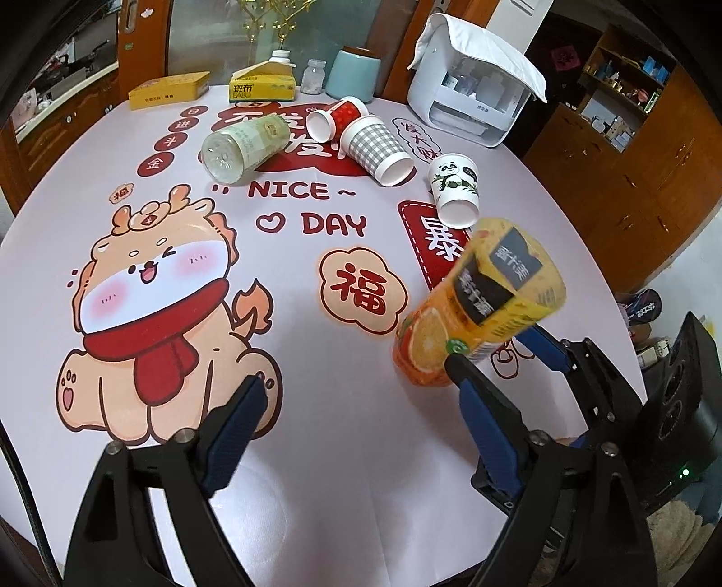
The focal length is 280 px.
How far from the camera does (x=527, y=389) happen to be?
24.1cm

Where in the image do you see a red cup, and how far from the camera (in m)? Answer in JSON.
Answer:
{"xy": [335, 120], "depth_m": 0.330}

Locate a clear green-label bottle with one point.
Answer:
(246, 146)

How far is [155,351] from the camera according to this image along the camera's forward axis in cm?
16.7

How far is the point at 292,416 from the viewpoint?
0.580 feet

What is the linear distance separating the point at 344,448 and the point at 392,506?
5.8 cm

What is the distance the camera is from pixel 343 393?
0.641ft

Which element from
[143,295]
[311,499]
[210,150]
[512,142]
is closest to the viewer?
[311,499]

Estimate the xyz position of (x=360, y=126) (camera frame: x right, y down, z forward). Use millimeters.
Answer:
(2, -231, 304)

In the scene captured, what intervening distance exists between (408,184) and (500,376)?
0.910 feet

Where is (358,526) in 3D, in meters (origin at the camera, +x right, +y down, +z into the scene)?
(0.000, 0.150, 0.146)

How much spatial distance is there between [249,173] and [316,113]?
14.3 centimetres

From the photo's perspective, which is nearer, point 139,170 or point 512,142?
point 139,170

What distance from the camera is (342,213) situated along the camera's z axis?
0.292 metres

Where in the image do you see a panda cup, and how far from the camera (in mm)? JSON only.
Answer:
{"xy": [453, 194], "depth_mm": 294}

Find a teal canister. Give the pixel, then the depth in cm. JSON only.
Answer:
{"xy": [352, 72], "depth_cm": 44.0}

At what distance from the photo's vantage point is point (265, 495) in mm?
143

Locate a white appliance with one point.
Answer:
[476, 79]

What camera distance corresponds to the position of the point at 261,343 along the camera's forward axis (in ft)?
0.644

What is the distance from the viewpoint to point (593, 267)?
458 mm

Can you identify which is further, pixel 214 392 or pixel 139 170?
pixel 139 170

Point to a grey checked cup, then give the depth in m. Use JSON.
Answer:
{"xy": [376, 149], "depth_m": 0.303}

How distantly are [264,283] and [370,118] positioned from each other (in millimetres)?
261
